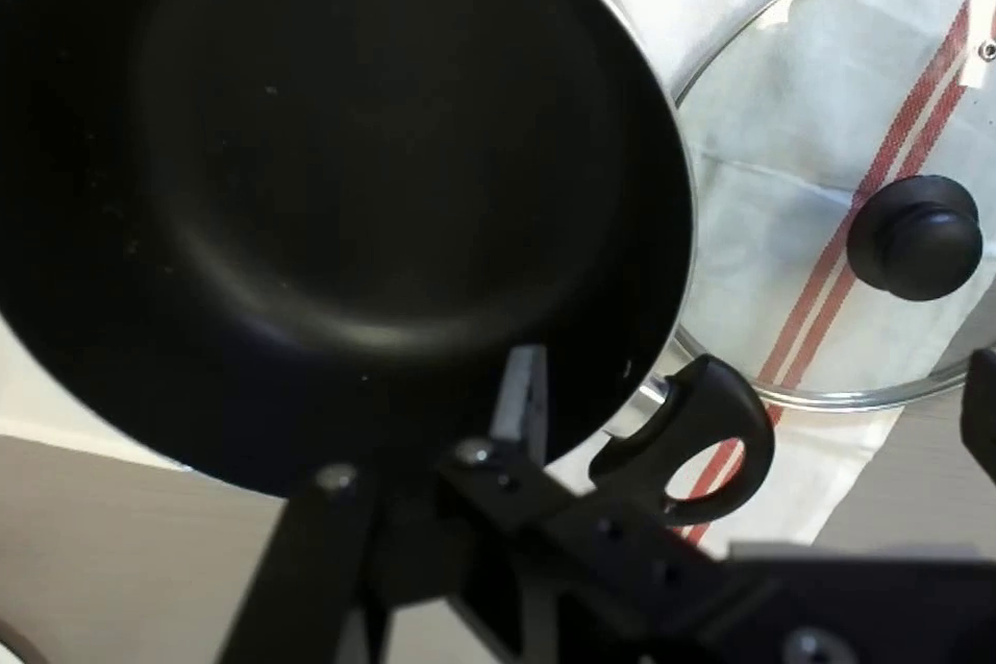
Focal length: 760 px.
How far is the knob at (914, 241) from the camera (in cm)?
34.4
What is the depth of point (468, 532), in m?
0.11
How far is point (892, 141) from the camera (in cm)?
36.5
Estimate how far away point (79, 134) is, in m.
0.30
